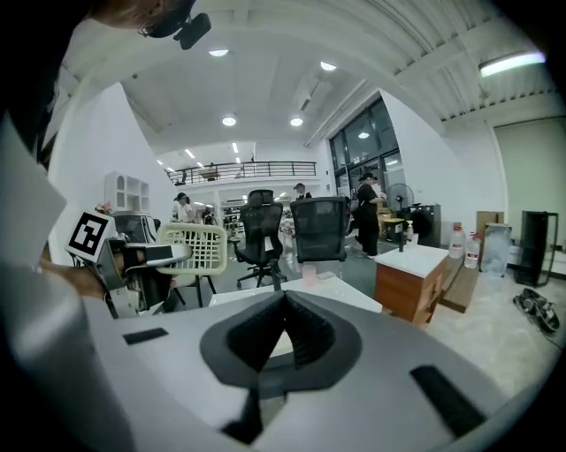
1. Tell me whether the spot at (336, 164) is closer to the camera than the spot at (318, 232). (yes/no)
no
2. At what distance from the camera does the spot at (231, 284) appear?
6 feet
3. From where the camera is, is the spot at (348, 109) the more distant one compared to the spot at (227, 124)? (yes/no)
no
4. More than 10 feet between the camera and the spot at (266, 201)? (yes/no)
no
5. The spot at (338, 118) — depth?
15 feet
6. Measure how far the spot at (348, 109) and the spot at (231, 284) are from each other.
21 feet
